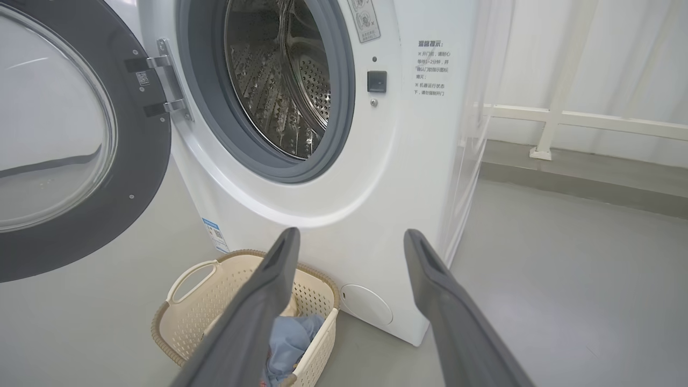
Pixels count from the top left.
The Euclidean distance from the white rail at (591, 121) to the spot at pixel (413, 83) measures 103cm.
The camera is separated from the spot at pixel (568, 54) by 81cm.
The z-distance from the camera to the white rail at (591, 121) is 88cm.
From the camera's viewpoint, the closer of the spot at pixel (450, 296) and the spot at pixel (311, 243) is the spot at pixel (450, 296).
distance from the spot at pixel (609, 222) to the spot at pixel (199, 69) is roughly 113cm
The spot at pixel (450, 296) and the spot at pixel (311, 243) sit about 42cm from each other.
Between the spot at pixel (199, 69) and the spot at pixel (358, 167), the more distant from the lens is the spot at pixel (199, 69).
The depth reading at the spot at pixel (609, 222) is 77cm.
